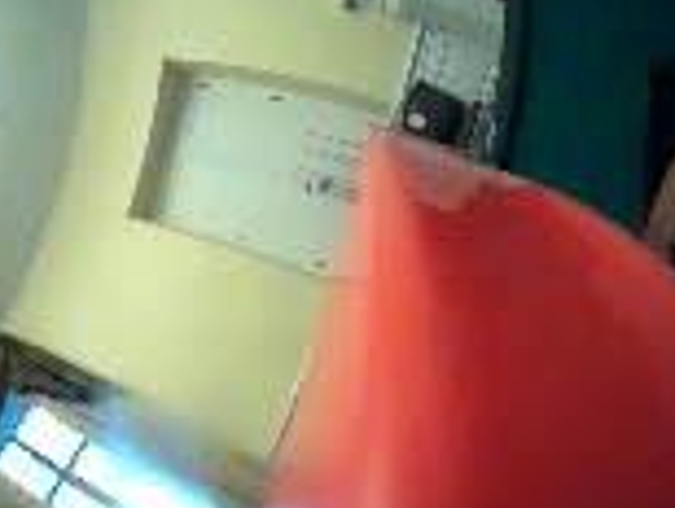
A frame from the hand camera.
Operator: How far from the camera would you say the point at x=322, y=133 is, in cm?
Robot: 289.5 centimeters
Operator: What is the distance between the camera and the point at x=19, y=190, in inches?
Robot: 84.3 inches
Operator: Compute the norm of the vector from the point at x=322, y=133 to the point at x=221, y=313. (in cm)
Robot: 171.0 centimeters
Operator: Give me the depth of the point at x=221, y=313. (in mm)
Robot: 2504 millimeters
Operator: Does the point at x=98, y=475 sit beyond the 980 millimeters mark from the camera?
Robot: Yep
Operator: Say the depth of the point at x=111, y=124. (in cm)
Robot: 255.6 centimeters
